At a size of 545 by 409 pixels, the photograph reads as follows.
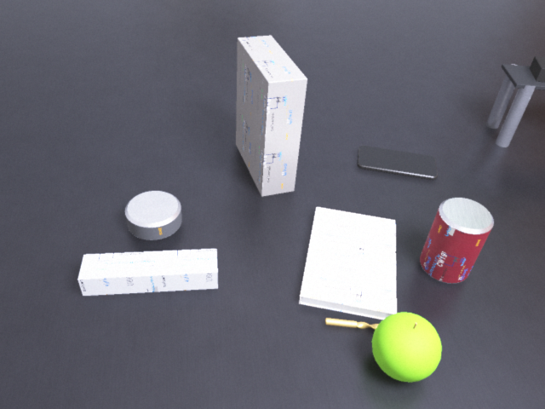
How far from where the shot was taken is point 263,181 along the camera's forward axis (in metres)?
0.805

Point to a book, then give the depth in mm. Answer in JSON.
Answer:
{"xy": [351, 264], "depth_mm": 697}

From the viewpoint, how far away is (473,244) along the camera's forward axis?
2.119ft

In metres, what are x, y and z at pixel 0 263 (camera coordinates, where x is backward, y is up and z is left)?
(-0.679, -0.085, 0.389)

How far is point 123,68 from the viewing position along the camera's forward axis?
116.3 cm

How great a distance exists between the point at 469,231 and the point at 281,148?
31.1 centimetres

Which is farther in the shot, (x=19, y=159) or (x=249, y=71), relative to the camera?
(x=19, y=159)

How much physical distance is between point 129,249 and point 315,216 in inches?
11.64

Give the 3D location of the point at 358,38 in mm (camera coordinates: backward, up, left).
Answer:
(-1403, 489, -253)

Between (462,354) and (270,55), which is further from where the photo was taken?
(270,55)

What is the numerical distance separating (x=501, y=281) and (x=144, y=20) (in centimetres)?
119.7

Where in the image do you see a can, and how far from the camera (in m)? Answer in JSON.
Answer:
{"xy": [153, 215], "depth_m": 0.724}

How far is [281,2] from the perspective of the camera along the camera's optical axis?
1.601m

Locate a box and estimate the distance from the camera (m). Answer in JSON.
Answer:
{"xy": [268, 113], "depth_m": 0.721}

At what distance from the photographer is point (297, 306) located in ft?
2.148

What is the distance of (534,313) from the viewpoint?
0.671 meters

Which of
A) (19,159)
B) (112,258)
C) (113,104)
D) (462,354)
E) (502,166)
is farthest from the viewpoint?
(113,104)

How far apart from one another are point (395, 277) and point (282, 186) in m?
0.254

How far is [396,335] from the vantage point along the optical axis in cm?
54.7

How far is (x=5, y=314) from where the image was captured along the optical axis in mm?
615
